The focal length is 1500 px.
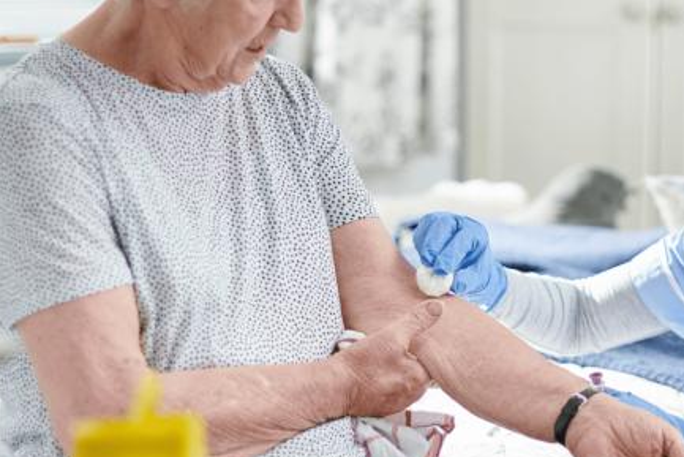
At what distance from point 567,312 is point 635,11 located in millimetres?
2426

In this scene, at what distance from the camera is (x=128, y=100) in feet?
4.94

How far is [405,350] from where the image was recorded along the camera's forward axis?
4.86 ft

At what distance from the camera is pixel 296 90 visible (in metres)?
1.67

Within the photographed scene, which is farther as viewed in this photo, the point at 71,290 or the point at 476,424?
the point at 476,424

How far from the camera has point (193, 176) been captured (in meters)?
1.52

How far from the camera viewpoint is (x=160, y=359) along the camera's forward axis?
4.78 feet

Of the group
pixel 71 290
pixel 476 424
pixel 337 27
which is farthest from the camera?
pixel 337 27

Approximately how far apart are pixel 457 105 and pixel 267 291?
299 centimetres

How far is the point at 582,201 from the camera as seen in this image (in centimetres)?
304

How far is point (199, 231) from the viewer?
4.89 feet

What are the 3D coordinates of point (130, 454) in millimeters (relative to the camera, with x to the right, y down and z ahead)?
(-120, 129, 868)

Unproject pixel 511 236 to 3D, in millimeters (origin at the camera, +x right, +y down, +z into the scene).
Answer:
(300, 14, 2662)

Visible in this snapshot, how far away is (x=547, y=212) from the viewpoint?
3.05 m

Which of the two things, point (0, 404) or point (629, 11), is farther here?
point (629, 11)

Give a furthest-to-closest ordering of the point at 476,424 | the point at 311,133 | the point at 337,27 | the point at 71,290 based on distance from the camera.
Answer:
1. the point at 337,27
2. the point at 476,424
3. the point at 311,133
4. the point at 71,290

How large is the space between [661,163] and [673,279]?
2.45 m

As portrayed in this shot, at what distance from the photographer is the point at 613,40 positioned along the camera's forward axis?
4.27m

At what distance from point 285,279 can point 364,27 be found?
2659 mm

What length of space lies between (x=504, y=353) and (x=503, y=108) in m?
2.96

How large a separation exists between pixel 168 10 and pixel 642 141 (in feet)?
9.66

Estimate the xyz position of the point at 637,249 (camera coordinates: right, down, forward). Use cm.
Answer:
(50, 3, 254)

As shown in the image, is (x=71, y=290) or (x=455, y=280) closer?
(x=71, y=290)
